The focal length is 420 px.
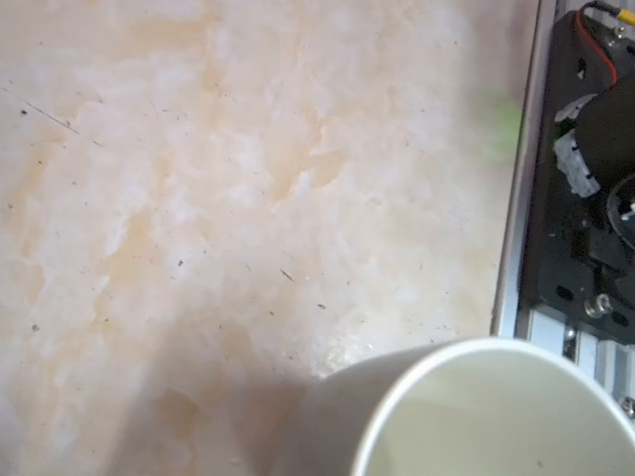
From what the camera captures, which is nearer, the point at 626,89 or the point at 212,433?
the point at 212,433

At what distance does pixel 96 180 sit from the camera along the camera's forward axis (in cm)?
17.9

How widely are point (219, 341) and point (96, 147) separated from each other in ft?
0.332

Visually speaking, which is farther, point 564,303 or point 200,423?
point 564,303

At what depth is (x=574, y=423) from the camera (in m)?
0.118

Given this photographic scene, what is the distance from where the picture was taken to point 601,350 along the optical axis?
24.9 centimetres

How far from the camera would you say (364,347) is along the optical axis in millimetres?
203

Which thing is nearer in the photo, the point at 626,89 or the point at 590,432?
the point at 590,432

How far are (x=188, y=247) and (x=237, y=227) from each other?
25 mm

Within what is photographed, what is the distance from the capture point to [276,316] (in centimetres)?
19.1

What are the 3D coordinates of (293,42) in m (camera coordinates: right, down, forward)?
(-0.016, -0.101, 0.244)

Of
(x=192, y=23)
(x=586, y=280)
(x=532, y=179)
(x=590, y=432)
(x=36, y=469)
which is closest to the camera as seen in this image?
(x=590, y=432)

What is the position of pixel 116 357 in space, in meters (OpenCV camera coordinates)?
(-0.084, 0.046, 0.159)

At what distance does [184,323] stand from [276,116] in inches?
4.42

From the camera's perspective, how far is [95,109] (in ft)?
0.620

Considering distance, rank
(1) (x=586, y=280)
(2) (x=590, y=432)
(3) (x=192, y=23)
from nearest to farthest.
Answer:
1. (2) (x=590, y=432)
2. (3) (x=192, y=23)
3. (1) (x=586, y=280)

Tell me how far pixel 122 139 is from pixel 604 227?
25.7 centimetres

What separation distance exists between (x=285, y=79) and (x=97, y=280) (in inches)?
5.51

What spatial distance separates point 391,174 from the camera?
9.48 inches

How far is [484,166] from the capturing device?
0.267 meters

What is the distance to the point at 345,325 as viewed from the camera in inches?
7.99

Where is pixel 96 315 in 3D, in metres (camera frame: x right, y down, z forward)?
(-0.093, 0.030, 0.161)

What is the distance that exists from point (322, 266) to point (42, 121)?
0.145 meters
